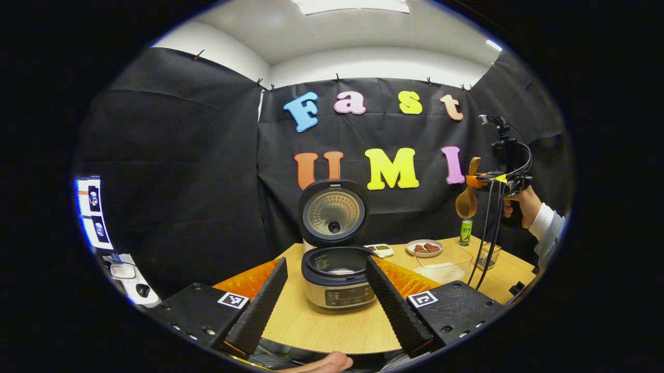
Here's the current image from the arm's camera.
(1) Please verify whether the lens is less than 20 in from the point at column 280, row 92.
Solution: no
(2) Judging by depth only, is the point at column 345, row 281 nearer to the viewer than the point at column 255, row 201?
Solution: yes
(3) How far away does the point at column 412, row 91 sit from the point where this was shot?
Solution: 38.2 in
(4) The point at column 460, row 240: more than 49 in from the lens or not?
Solution: no
(5) Work out how far the point at column 210, row 267 is from the camera's viewpoint.
Solution: 25.2 in
